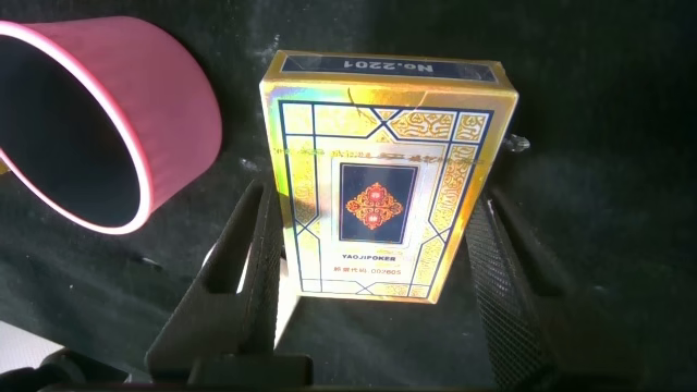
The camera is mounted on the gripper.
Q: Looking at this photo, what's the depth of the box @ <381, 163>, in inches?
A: Maybe 4.3 in.
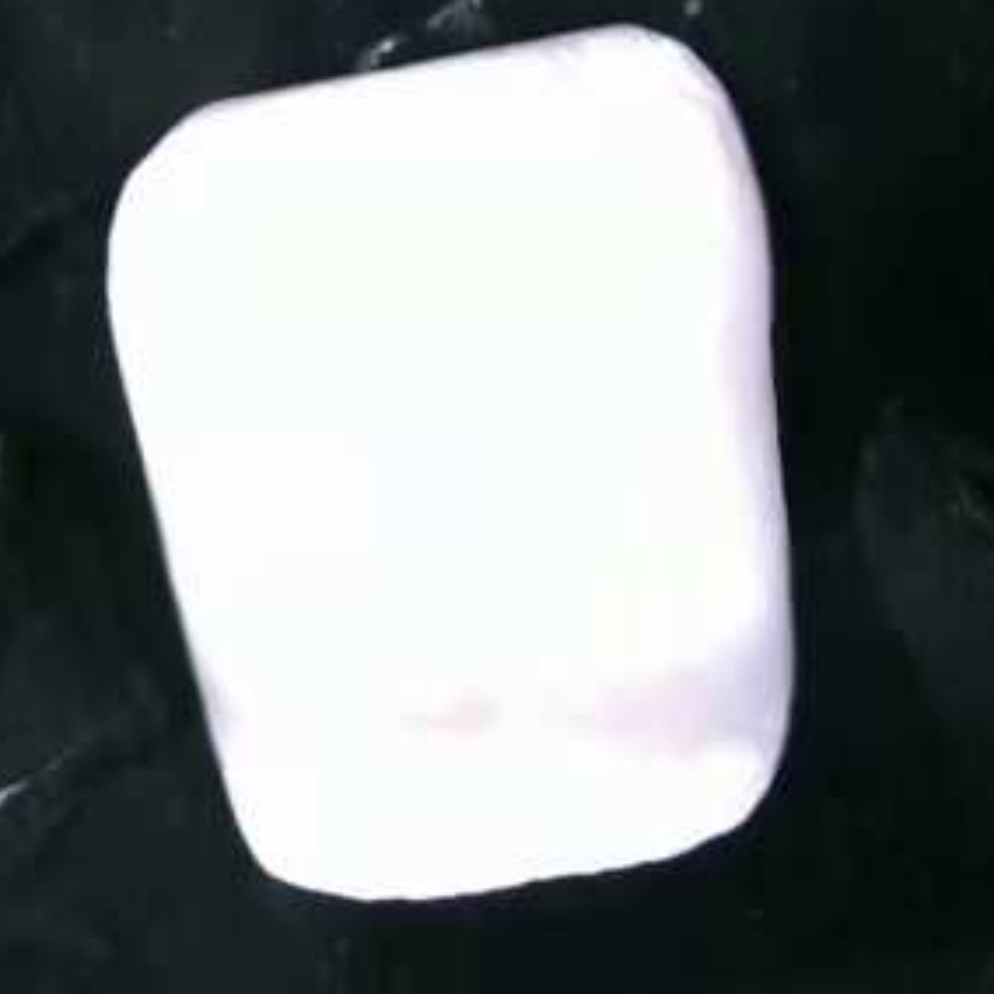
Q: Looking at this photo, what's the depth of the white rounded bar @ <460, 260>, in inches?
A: Maybe 3.9 in.
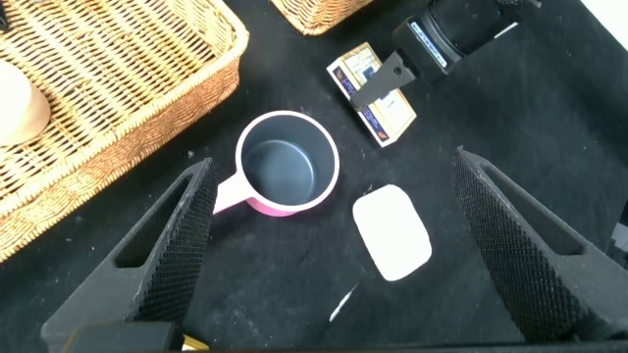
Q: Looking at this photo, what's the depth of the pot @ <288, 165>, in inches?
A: Maybe 12.3 in.
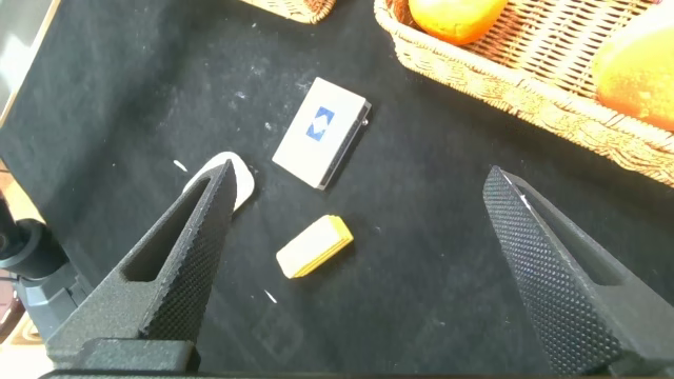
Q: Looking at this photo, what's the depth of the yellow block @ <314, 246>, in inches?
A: Maybe 12.2 in.
